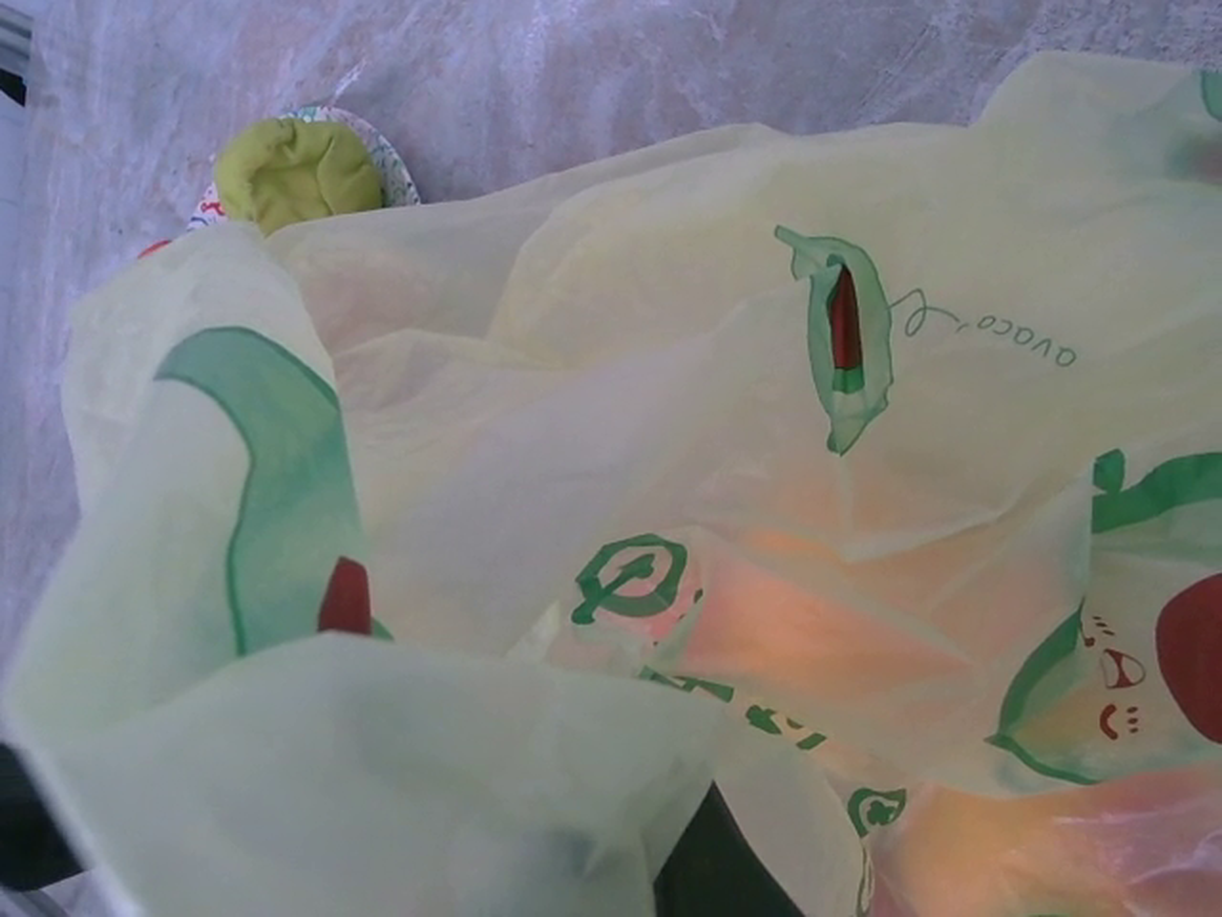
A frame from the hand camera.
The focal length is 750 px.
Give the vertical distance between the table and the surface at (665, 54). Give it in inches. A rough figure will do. 0
